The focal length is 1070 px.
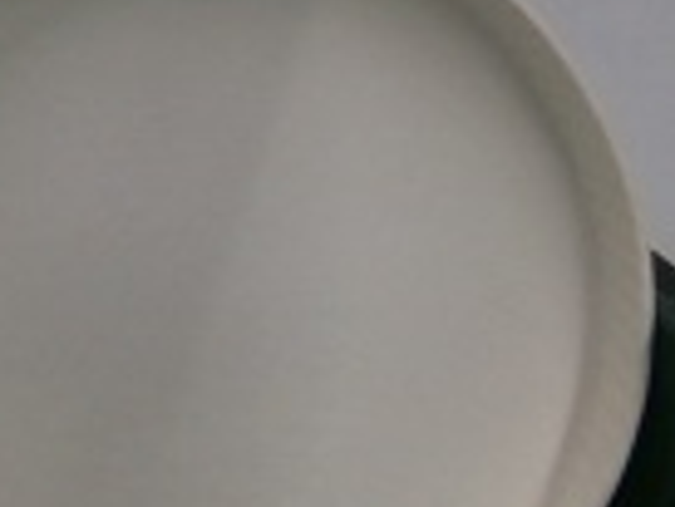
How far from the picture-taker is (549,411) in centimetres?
8.8

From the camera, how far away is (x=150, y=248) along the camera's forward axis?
0.268 feet

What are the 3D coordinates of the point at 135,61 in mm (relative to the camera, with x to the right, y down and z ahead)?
(-15, -15, 80)

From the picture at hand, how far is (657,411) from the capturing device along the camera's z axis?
0.091m

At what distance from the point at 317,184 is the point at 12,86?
2.5 centimetres

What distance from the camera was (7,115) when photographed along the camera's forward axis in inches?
3.06

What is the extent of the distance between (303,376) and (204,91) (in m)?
0.023

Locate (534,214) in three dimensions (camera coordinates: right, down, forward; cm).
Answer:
(1.5, -0.3, 8.9)

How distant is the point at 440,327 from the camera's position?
8.7cm

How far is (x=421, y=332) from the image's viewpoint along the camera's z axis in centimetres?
8.7

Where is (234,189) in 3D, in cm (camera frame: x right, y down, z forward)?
(-0.8, -0.5, 8.3)

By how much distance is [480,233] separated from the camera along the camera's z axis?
0.288ft

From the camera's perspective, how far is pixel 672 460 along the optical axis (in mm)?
89

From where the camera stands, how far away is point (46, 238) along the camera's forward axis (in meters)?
0.079
